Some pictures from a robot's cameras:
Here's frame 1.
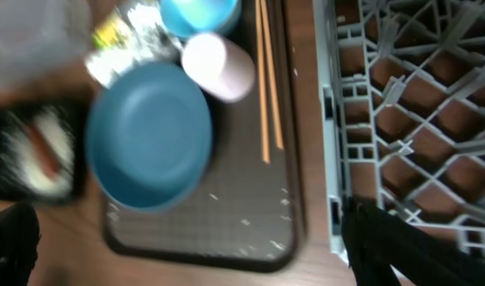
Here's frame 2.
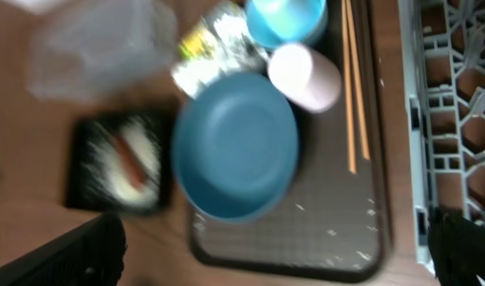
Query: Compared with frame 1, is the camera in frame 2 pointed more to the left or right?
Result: left
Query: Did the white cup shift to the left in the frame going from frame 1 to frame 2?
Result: no
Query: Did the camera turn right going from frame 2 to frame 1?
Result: yes
